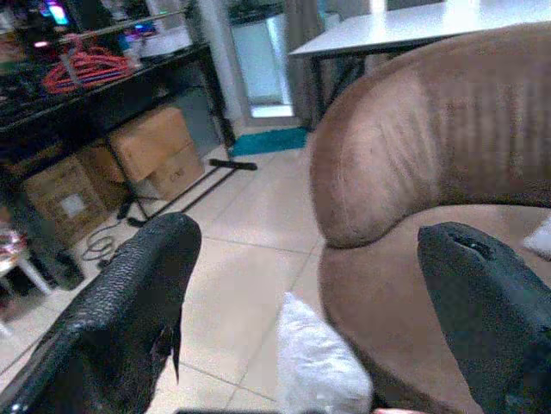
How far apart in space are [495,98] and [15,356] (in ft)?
5.555

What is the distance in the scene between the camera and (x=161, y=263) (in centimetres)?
7.4

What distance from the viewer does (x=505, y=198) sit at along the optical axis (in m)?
0.849

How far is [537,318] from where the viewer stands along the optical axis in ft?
0.201

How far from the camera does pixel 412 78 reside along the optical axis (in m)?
0.834

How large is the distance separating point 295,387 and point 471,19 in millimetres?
1112

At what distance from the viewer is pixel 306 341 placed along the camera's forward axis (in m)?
0.663

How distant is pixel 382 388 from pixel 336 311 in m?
0.161

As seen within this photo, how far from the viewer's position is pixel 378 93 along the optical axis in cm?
82.1

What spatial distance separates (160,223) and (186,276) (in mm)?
16

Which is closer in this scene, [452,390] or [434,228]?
[434,228]

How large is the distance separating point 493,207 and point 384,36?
598 millimetres

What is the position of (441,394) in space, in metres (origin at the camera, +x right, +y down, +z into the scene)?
(0.255, 0.299, 0.560)

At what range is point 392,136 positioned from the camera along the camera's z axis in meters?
0.808

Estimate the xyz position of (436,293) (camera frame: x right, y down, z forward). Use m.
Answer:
(0.041, 0.023, 0.093)

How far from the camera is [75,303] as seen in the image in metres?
0.063

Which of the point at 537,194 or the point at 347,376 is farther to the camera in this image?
the point at 537,194

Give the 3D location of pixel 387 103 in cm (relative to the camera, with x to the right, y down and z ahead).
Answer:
(24.7, -24.0, 81.4)

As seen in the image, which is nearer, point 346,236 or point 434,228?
point 434,228

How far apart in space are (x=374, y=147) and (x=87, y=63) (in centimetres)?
120.7

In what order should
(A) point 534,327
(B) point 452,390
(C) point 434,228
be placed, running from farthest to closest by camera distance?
(B) point 452,390 > (C) point 434,228 > (A) point 534,327

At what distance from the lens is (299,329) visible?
27.15 inches

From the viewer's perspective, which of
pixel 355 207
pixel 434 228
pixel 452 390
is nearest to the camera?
pixel 434 228
